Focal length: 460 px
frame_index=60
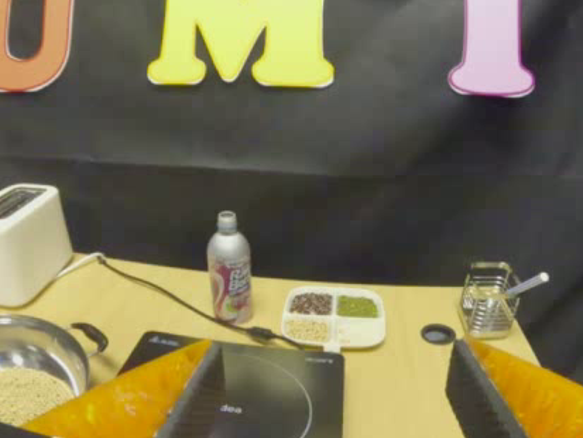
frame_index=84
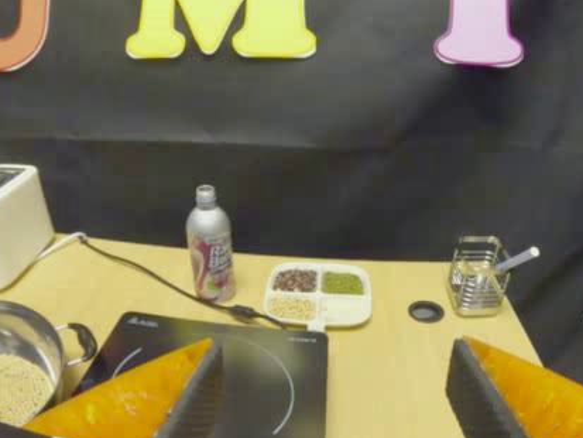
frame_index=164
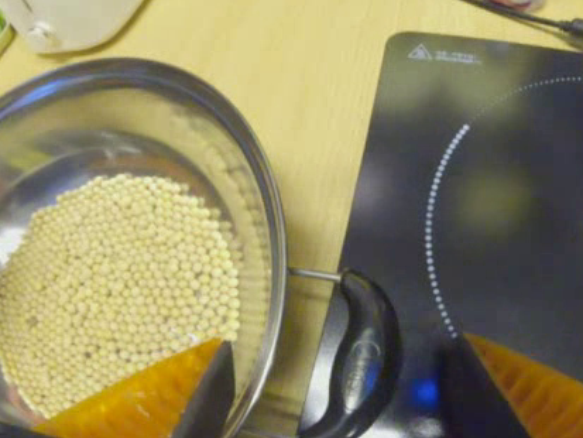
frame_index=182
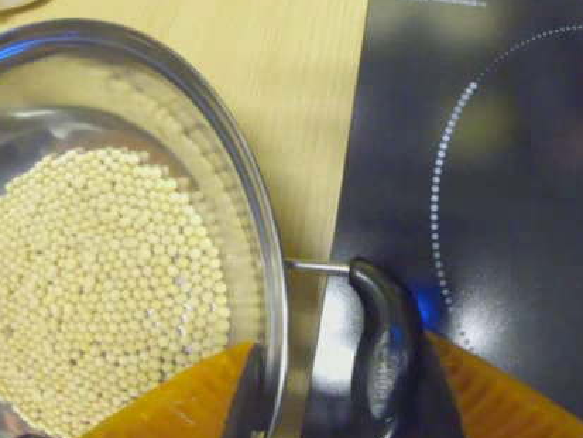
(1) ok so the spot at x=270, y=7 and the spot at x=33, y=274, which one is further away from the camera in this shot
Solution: The spot at x=270, y=7.
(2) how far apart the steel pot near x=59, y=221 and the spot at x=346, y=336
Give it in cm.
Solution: About 16.8 centimeters.
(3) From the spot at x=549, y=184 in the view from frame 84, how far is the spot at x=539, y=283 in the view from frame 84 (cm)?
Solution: About 26.5 centimeters.
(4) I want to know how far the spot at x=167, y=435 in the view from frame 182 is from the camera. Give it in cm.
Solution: About 9.7 centimeters.
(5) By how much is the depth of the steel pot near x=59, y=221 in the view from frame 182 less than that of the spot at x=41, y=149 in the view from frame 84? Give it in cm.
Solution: 64.1 centimeters.
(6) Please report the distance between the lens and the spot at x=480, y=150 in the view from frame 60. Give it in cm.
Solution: About 80.0 centimeters.
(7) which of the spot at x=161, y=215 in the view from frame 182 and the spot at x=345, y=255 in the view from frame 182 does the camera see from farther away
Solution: The spot at x=161, y=215 in the view from frame 182.
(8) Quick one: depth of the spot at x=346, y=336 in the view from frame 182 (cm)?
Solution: About 16.7 centimeters.
